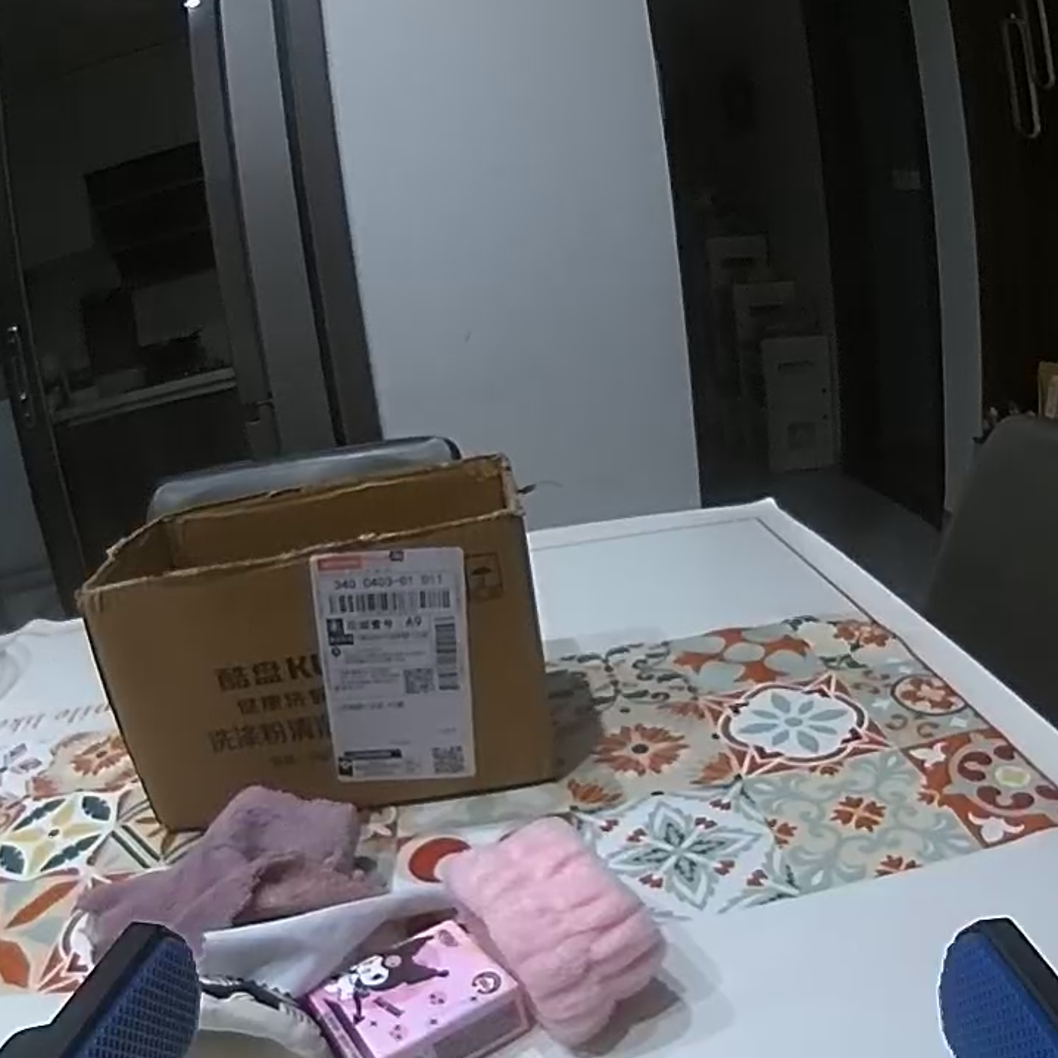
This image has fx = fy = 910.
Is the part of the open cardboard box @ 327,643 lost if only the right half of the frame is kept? yes
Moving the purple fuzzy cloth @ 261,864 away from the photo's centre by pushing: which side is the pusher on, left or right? right
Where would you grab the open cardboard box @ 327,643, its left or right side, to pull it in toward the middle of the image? right
